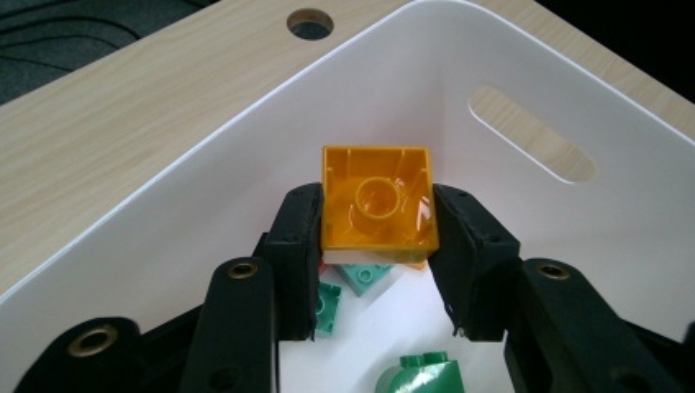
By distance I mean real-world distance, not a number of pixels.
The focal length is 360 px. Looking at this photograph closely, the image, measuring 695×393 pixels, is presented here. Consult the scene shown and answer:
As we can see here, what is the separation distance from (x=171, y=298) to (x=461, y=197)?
0.154 meters

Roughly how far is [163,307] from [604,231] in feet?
0.820

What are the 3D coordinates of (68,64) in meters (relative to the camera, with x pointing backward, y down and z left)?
(-1.092, -0.410, 0.865)

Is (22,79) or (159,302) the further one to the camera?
(22,79)

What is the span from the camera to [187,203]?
143 millimetres

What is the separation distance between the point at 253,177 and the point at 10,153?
0.243 metres

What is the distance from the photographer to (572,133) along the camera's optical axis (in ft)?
0.627

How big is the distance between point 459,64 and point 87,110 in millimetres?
300

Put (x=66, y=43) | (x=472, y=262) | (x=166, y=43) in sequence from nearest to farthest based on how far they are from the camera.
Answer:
1. (x=472, y=262)
2. (x=166, y=43)
3. (x=66, y=43)

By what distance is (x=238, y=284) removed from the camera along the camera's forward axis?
65 mm

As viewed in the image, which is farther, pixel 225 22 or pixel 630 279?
pixel 225 22

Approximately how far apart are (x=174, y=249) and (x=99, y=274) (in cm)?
3.1

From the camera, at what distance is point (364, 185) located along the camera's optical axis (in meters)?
0.095

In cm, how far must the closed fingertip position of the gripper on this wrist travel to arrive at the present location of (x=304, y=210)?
3.4

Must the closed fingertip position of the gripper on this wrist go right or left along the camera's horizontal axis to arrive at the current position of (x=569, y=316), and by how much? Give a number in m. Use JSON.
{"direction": "right", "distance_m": 0.026}

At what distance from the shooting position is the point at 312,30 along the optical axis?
14.97 inches

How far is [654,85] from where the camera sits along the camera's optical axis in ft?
1.291

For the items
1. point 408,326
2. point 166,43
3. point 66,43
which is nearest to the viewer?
point 408,326

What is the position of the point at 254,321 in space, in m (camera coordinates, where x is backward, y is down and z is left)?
(-0.056, 0.020, 0.015)

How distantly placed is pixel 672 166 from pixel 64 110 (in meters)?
0.415

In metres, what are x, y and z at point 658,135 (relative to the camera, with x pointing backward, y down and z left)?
(-0.163, -0.029, -0.144)

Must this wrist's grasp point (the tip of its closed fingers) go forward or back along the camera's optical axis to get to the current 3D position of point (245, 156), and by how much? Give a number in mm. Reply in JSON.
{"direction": "forward", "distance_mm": 41}

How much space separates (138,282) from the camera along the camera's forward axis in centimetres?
14.9

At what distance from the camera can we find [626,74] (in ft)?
1.302

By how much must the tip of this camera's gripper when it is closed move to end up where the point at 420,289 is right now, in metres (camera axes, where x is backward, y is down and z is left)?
(-0.150, 0.061, -0.044)

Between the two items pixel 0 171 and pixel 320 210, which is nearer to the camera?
pixel 320 210

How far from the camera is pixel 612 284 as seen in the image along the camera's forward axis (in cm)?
19.6
